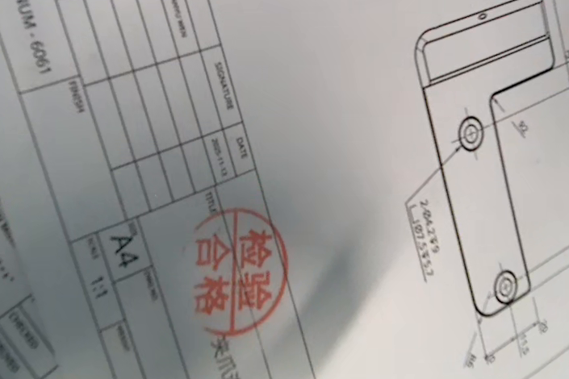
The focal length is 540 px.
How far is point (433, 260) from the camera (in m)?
0.134
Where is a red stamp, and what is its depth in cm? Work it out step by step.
Position in the image: (239, 271)
Endpoints: (196, 272), (286, 272)
Size in the image = 286 - 196 = 90 px
Actual size: about 2.0 cm
Depth = focal length * actual size / size in the image = 540 * 2.0 / 90 = 12.0 cm
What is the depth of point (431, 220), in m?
0.133
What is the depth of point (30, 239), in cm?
9.6
